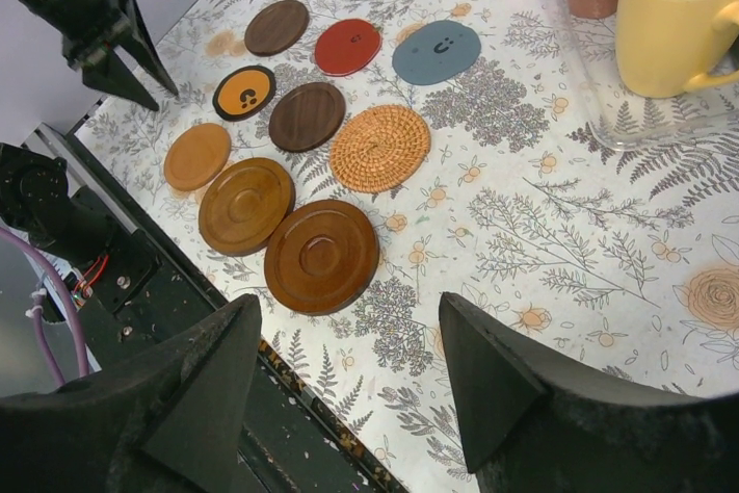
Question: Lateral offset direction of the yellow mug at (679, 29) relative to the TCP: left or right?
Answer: Right

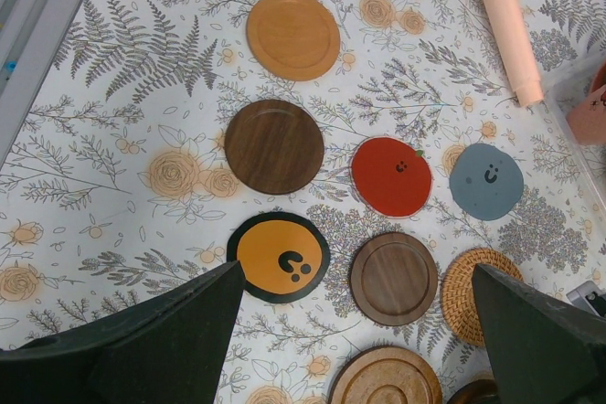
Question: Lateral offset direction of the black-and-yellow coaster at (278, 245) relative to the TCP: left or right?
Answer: Left

